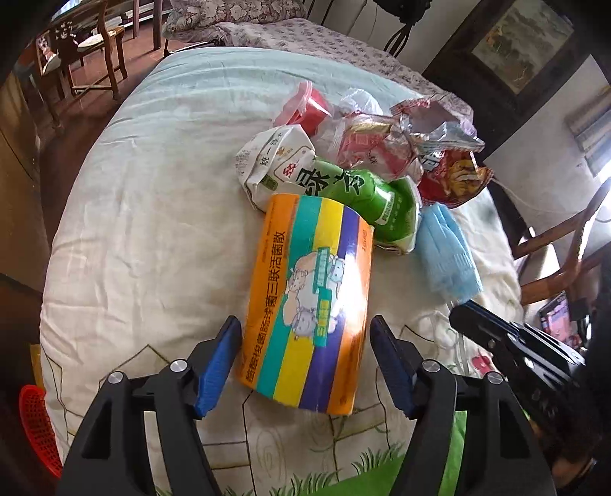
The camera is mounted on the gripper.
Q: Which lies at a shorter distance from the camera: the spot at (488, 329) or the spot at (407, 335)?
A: spot at (488, 329)
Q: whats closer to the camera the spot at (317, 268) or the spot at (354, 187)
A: spot at (317, 268)
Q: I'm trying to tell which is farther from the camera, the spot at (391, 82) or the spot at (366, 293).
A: spot at (391, 82)
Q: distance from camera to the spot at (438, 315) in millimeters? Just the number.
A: 154
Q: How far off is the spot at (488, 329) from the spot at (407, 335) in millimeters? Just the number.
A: 56
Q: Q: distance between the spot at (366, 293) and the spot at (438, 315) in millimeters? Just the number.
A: 86
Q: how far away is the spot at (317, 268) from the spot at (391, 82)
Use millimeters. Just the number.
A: 365
